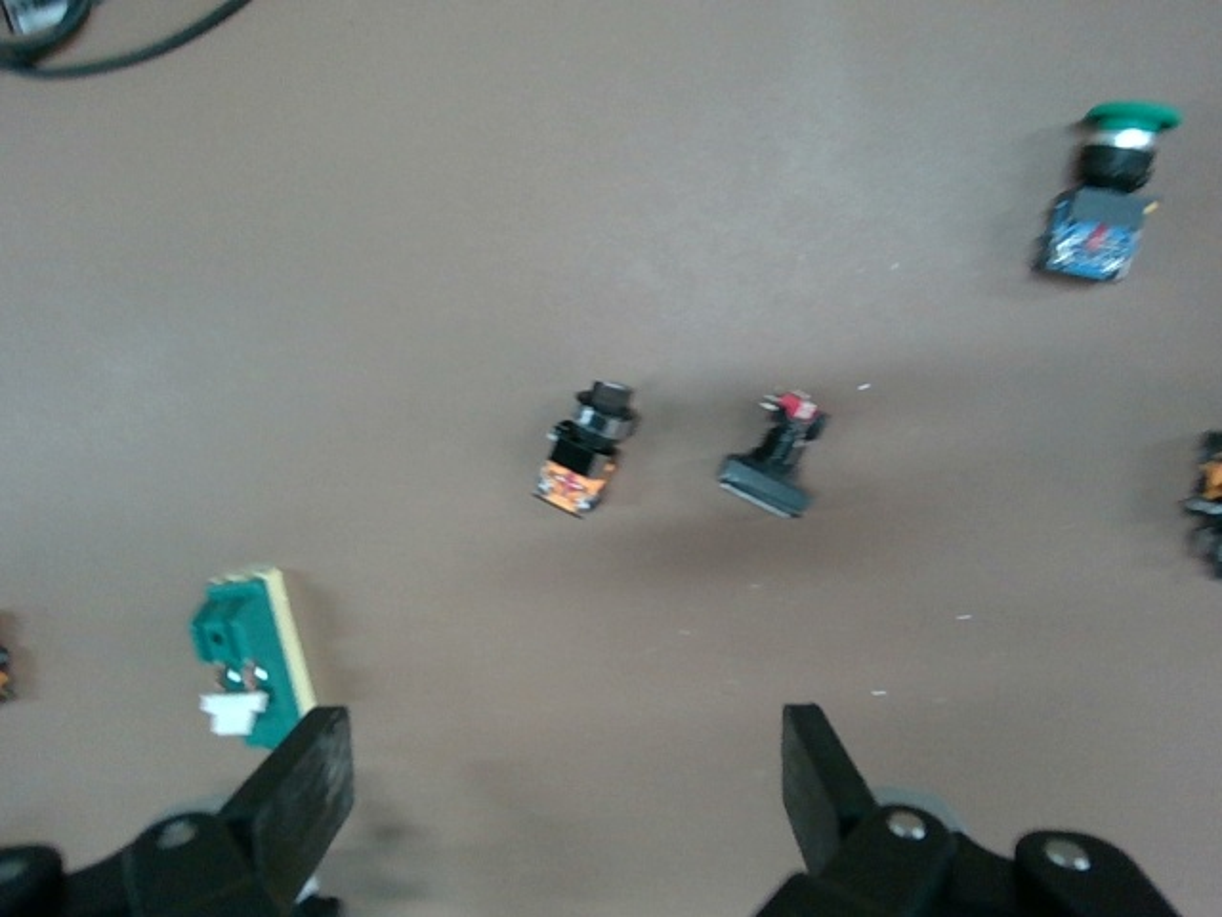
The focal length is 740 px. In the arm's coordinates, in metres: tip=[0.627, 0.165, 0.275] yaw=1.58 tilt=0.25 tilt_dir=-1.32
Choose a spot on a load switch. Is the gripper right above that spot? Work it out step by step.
Load switch: pixel (251, 658)
Where the gripper would land: (708, 478)
Error right in the image ≈ -0.291 m
Error up in the image ≈ -0.118 m
Image right, in the arm's axes = (cos(yaw), sin(yaw)) = (cos(1.58), sin(1.58)) = (-0.009, 1.000)
Image up, in the arm's axes = (-sin(yaw), cos(yaw)) = (-1.000, -0.009)
Move = error right × image right + error up × image up = -0.291 × (-0.009, 1.000) + (-0.118) × (-1.000, -0.009) = (0.121, -0.290) m
Goal = tip + move = (0.627, 0.165) + (0.121, -0.290) = (0.748, -0.125) m
Distance to move = √(0.121² + (-0.290)²) = 0.314 m
Lined up (within 0.02 m)? 0.314 ≥ 0.02, so no
